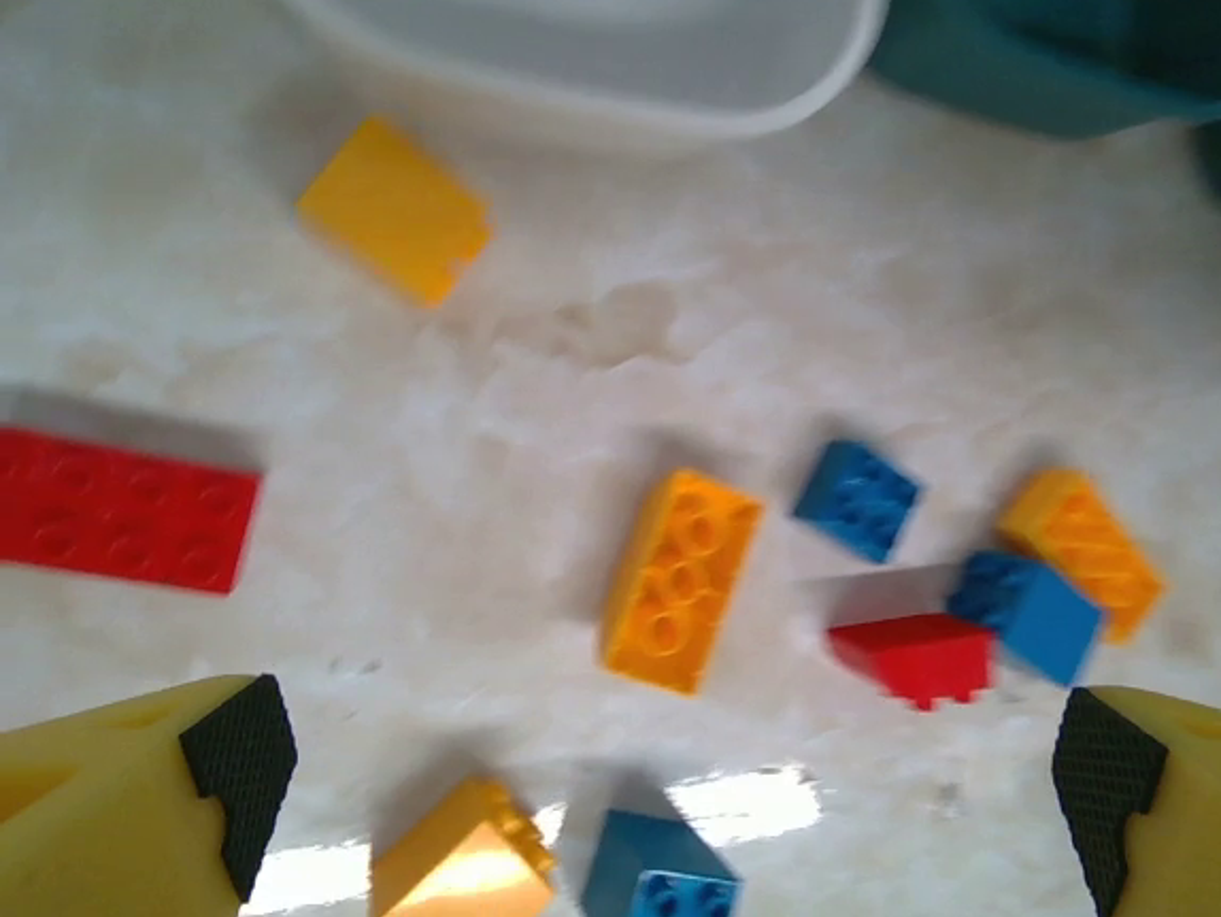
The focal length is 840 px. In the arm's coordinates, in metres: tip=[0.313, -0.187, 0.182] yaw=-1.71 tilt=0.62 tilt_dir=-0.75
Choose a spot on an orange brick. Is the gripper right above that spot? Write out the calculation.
Orange brick: pixel (681, 577)
Spot straight below the gripper: (459, 551)
Error right in the image ≈ 0.065 m
Error up in the image ≈ -0.009 m
Image right, in the arm's axes = (cos(yaw), sin(yaw)) = (cos(-1.71), sin(-1.71)) = (-0.139, -0.990)
Image up, in the arm's axes = (-sin(yaw), cos(yaw)) = (0.990, -0.139)
Move = error right * image right + error up * image up = 0.065 * (-0.139, -0.990) + (-0.009) * (0.990, -0.139) = (-0.018, -0.063) m
Target = tip + move = (0.313, -0.187) + (-0.018, -0.063) = (0.295, -0.250) m
Length of the move = sqrt((-0.018)^2 + (-0.063)^2) = 0.066 m
Lined up (within 0.02 m)? 0.066 >= 0.02, so no
